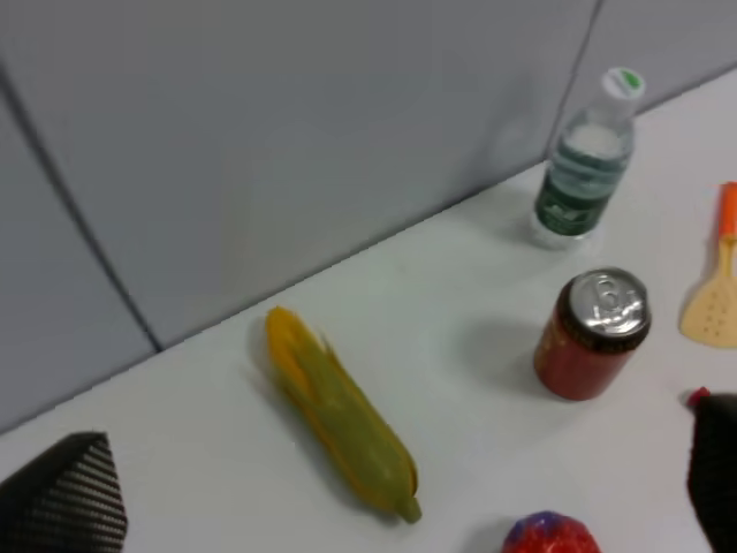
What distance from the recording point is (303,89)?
1.485ft

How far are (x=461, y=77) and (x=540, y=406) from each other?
0.261m

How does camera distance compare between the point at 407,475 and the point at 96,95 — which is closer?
the point at 96,95

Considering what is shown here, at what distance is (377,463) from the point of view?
0.474 metres

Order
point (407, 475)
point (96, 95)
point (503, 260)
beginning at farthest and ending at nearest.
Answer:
point (503, 260), point (407, 475), point (96, 95)

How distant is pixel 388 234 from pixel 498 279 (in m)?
0.106

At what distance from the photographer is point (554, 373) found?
53.5cm

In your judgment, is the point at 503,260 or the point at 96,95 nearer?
the point at 96,95

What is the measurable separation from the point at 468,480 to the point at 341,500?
0.312 ft

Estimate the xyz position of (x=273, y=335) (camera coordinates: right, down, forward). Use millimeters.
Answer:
(-76, 41, 524)

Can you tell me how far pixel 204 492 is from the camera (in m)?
0.510

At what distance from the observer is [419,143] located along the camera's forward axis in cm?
56.7

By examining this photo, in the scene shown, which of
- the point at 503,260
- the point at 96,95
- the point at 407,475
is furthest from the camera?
the point at 503,260

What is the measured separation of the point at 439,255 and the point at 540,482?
208 mm

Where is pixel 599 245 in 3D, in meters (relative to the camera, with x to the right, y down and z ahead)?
(0.204, -0.032, 0.637)

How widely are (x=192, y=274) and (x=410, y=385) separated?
19.0 cm

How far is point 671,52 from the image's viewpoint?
25.94 inches

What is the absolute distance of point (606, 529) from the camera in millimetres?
507

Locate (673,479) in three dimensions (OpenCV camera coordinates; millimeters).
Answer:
(224, 149, 530)

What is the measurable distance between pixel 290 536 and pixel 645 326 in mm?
285

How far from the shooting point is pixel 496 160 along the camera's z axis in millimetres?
644

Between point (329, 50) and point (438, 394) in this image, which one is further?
point (438, 394)

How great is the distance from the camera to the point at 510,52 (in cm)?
53.0
